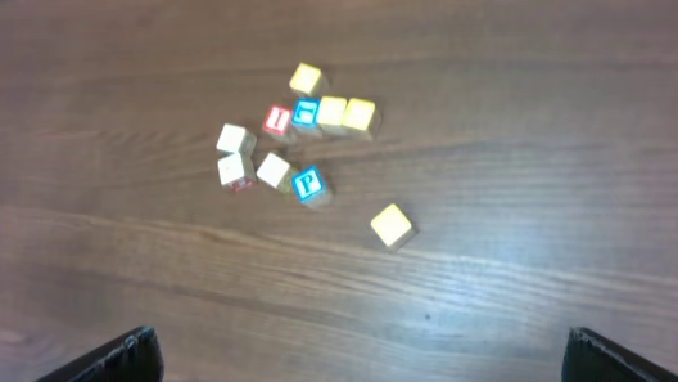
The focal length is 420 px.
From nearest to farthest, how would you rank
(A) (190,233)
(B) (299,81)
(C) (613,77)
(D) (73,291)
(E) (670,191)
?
(E) (670,191) < (C) (613,77) < (B) (299,81) < (A) (190,233) < (D) (73,291)

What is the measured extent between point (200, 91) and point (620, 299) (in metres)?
0.530

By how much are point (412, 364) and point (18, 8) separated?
883 mm

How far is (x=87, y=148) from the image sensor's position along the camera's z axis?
60.6 centimetres

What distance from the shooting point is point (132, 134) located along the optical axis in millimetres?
585

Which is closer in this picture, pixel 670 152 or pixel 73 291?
pixel 670 152

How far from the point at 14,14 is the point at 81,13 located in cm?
16.3

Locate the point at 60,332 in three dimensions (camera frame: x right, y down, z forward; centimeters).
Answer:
(-34.6, 17.7, 53.1)

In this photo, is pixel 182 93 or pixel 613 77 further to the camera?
pixel 182 93

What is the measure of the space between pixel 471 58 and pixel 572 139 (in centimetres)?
13.7

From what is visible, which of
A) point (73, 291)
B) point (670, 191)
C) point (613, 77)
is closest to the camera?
point (670, 191)

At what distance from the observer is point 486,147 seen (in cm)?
41.6

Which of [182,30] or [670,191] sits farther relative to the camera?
[182,30]

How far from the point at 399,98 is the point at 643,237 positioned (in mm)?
270

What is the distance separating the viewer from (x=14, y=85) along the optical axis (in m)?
0.704

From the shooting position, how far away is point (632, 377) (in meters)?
0.068

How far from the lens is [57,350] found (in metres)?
0.525

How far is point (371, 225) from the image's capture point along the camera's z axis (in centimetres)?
43.2

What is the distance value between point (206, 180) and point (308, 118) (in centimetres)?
15.9

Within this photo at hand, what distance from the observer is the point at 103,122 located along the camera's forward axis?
0.611 meters

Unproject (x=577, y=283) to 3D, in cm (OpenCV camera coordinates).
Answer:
(21.1, 8.2, 35.5)

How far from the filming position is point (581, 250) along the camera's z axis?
361 millimetres

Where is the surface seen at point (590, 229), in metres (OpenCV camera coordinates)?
(0.227, 0.035, 0.363)
